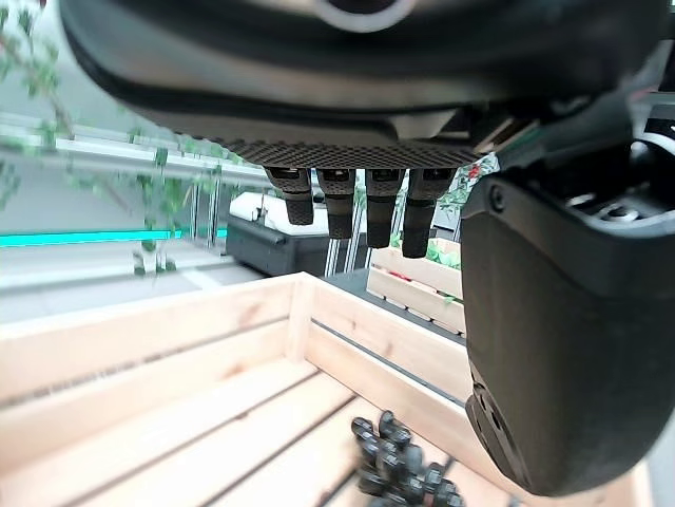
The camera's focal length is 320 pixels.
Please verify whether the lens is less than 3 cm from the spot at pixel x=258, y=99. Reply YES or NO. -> NO
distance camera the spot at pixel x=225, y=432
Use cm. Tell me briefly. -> Maybe 33.2 cm.
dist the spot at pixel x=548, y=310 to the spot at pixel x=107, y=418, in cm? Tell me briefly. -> Best guess: 39.8 cm.
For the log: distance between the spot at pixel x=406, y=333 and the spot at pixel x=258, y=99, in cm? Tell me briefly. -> That's roughly 36.6 cm.
